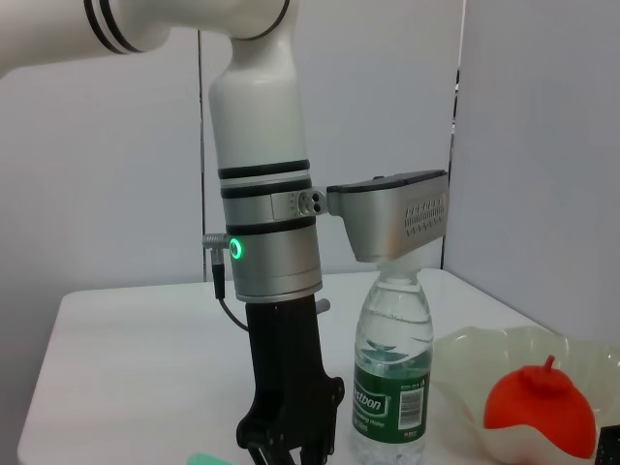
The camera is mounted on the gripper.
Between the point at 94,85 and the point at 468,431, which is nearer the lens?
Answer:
The point at 468,431
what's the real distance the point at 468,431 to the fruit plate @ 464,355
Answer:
About 11.8 cm
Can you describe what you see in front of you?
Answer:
A white and silver robot arm with a black gripper reaches down over a white table. A clear plastic bottle with a green label stands beside it, and to the right is a pale, wavy-edged dish holding a round red fruit-like object. Plain light-grey panels form the background.
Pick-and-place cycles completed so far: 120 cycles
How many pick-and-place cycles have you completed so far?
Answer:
120 cycles.
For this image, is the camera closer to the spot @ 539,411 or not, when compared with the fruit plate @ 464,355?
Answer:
Yes
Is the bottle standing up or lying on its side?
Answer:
Standing up.
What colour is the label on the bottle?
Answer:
The label on the bottle is green.
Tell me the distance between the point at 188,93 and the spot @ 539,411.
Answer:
About 61.4 cm
